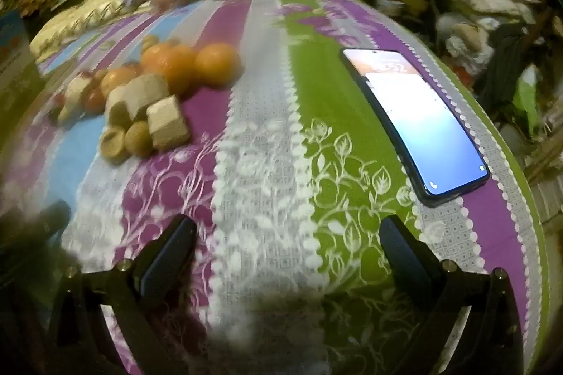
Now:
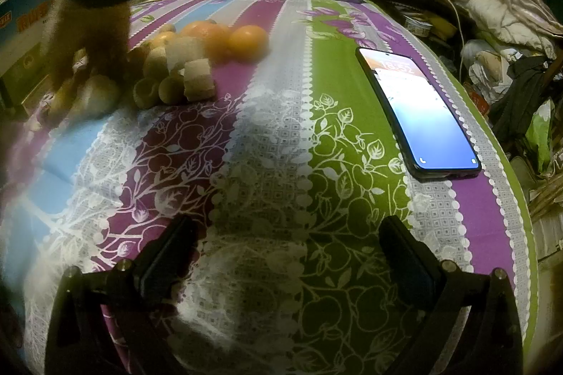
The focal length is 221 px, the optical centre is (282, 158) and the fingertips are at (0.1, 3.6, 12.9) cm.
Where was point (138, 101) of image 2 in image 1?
[107, 159]
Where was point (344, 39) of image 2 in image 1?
[323, 41]
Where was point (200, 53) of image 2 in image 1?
[163, 90]
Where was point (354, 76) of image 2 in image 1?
[343, 88]
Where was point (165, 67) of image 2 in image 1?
[128, 115]
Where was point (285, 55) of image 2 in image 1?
[261, 72]
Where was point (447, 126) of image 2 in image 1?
[451, 132]
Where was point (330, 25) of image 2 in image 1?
[304, 25]
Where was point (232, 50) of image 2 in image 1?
[201, 76]
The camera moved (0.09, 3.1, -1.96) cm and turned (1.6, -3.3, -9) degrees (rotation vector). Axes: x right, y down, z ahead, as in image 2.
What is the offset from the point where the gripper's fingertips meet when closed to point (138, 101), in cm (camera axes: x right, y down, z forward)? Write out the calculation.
In image 1: (107, 159)
Lens distortion: too large to triangulate
Depth: about 14.5 cm
Right of the camera: about -11.5 cm
Down from the camera: about -4.6 cm
From the fingertips = (right, down, depth) - fingertips = (-11.5, -4.6, 14.5) - (0.1, 3.6, 12.9) = (-11.6, -8.2, 1.6) cm
Between the fingers? no
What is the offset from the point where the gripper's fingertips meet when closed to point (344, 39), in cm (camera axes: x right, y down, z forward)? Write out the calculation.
In image 1: (323, 41)
Lens distortion: too large to triangulate
Depth: about 23.1 cm
Right of the camera: about 7.5 cm
Down from the camera: about -14.4 cm
From the fingertips = (right, down, depth) - fingertips = (7.5, -14.4, 23.1) - (0.1, 3.6, 12.9) = (7.4, -18.0, 10.2) cm
Between the fingers? no
